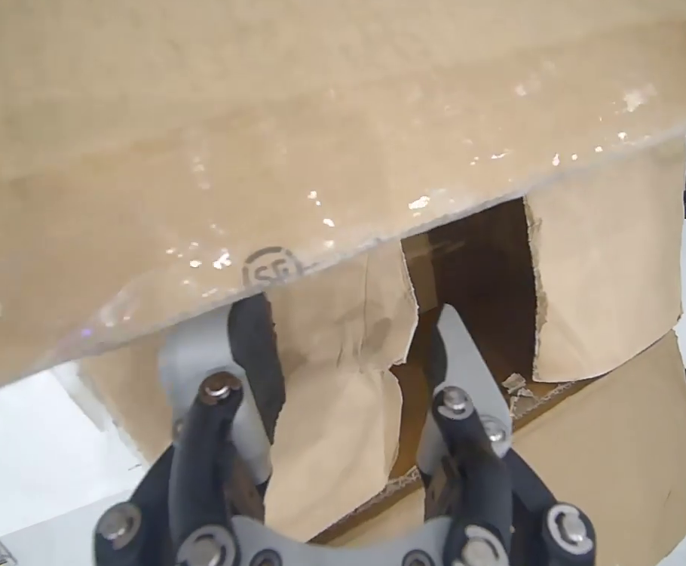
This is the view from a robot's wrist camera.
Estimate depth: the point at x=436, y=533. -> approx. 5.9 centimeters
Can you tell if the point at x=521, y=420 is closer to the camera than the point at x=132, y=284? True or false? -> false
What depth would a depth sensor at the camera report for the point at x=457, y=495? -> approx. 6.8 centimeters
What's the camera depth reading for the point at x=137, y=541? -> approx. 6.1 centimeters
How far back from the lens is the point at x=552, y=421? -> approx. 19.5 centimeters
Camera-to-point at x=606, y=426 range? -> approx. 20.4 centimeters
